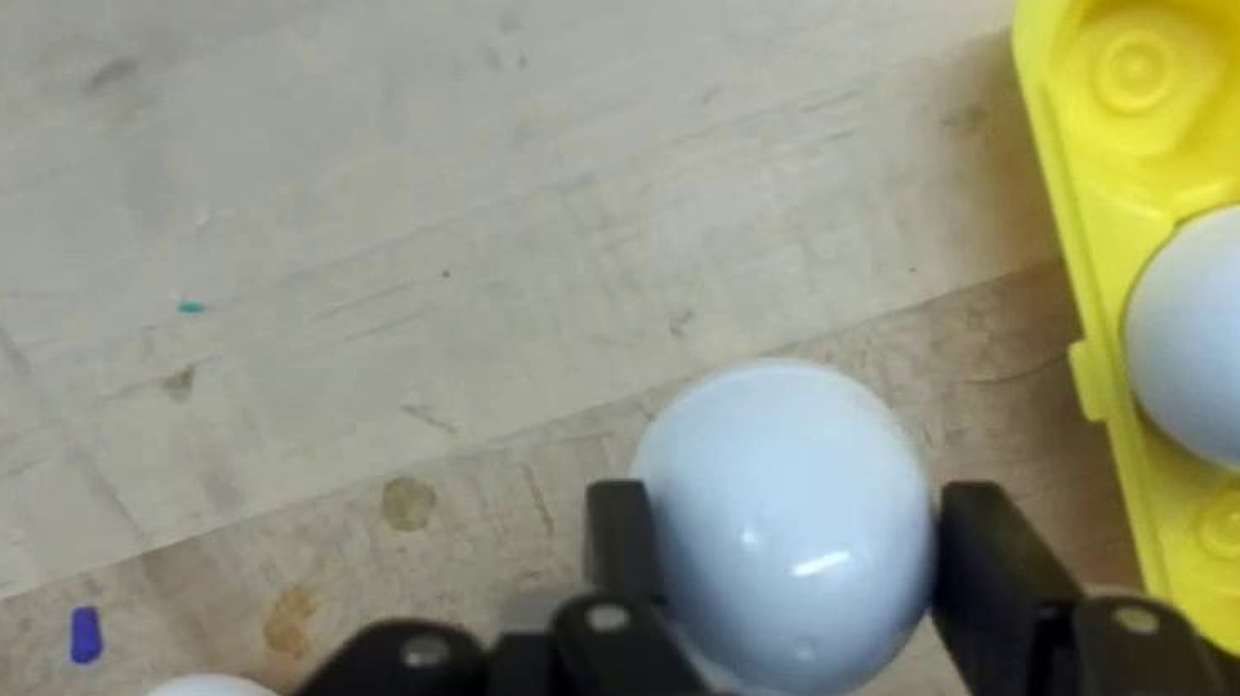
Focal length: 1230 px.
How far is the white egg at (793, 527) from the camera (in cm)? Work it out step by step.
True size ≈ 5.0 cm
Edge pixels: (746, 364), (841, 693)
Size in pixels = sqrt((841 - 746)^2 + (693 - 364)^2) = 342 px
Depth = focal length * true size / size in pixels = 1230 * 5.0 / 342 = 18.0 cm
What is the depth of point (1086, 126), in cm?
23.0
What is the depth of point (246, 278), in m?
0.255
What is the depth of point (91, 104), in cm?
24.7
